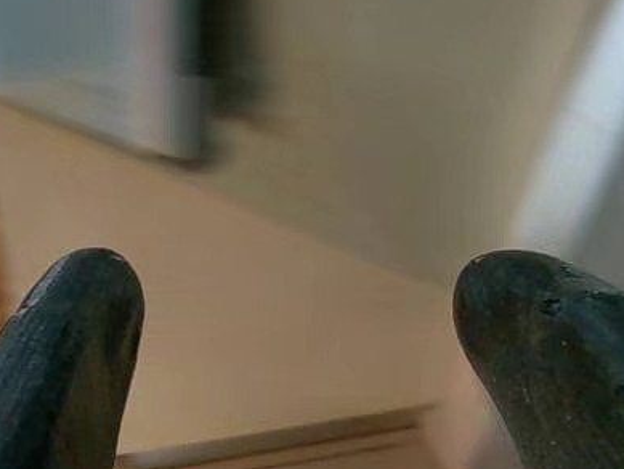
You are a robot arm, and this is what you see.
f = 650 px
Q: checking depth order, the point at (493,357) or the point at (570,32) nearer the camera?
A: The point at (493,357)
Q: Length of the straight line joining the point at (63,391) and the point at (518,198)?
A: 731 mm
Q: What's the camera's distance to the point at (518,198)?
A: 747 mm
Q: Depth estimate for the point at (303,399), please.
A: 895 mm
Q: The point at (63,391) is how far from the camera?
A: 64 mm
